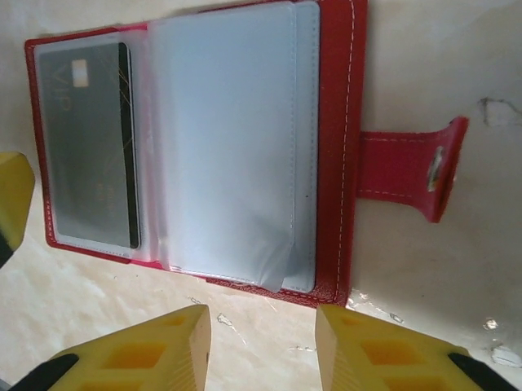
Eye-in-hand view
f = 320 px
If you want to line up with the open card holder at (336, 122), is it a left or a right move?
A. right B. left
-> A. right
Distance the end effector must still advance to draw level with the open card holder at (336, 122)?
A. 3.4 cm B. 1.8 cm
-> A. 3.4 cm
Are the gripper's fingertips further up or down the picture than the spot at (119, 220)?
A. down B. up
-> A. down
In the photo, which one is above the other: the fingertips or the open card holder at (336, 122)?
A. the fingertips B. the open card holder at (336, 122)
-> B. the open card holder at (336, 122)
